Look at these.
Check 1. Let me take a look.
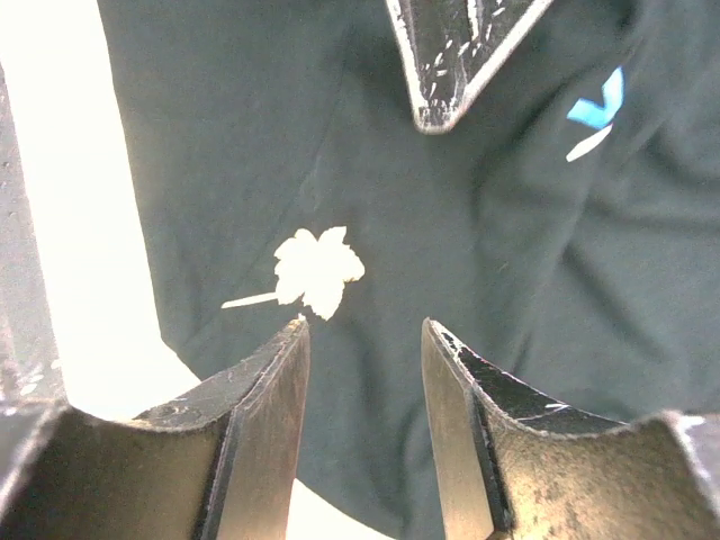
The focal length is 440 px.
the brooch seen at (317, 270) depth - 225 millimetres.
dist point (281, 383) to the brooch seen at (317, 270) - 131 millimetres.
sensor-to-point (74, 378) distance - 225 millimetres.
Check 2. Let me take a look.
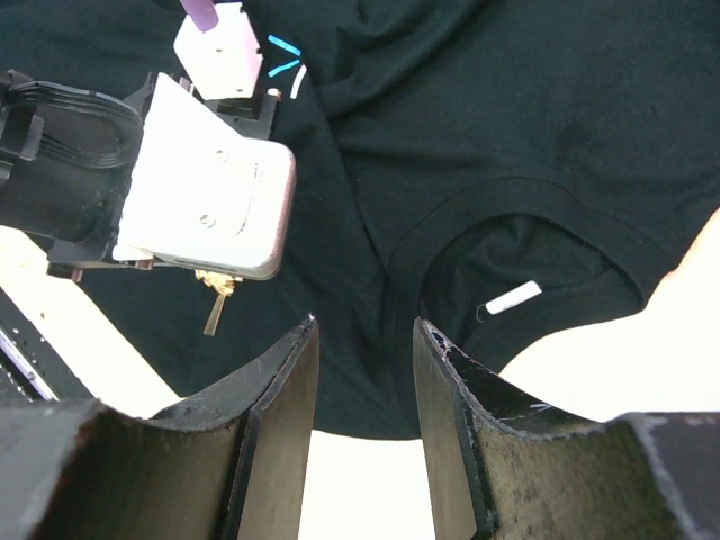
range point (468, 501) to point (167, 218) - 105 millimetres.
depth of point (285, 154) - 132 millimetres.
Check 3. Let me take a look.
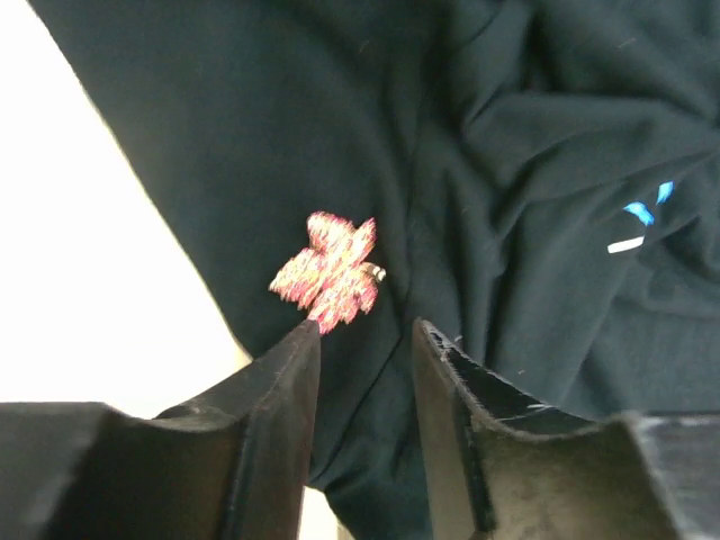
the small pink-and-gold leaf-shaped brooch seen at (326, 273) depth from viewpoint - 160 millimetres.
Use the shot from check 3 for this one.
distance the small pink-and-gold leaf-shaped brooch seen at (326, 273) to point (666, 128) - 127 millimetres.
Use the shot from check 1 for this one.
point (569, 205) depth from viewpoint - 209 millimetres.
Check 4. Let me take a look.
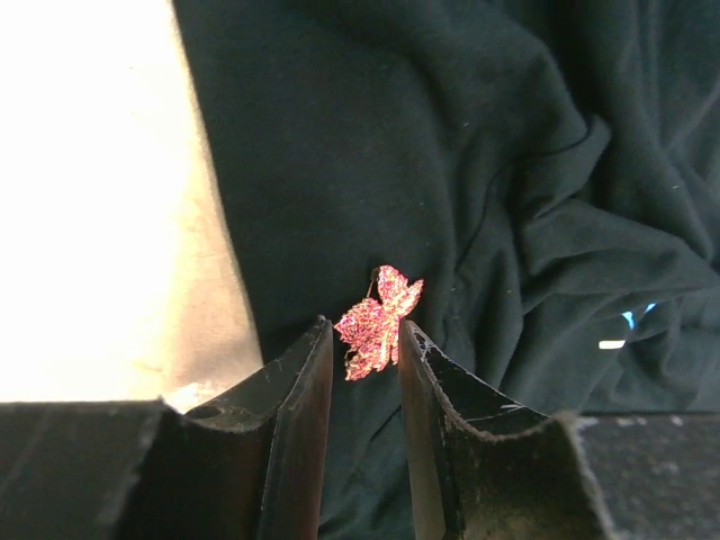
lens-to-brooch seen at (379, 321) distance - 157 millimetres.
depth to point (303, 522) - 81 millimetres.
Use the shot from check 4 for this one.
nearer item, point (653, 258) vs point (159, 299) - Point (159, 299).
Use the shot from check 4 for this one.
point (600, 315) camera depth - 202 millimetres.
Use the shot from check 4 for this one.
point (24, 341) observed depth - 116 millimetres.
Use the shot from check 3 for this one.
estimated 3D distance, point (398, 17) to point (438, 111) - 32 millimetres.
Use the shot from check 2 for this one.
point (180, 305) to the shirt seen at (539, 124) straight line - 261 millimetres.
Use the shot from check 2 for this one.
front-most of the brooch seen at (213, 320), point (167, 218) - Point (167, 218).
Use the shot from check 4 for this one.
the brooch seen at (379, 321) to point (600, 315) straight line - 112 millimetres.
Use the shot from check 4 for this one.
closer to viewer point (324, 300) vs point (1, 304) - Point (1, 304).
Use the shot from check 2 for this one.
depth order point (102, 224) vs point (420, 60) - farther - Point (420, 60).
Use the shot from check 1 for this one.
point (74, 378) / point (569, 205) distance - 262 millimetres.
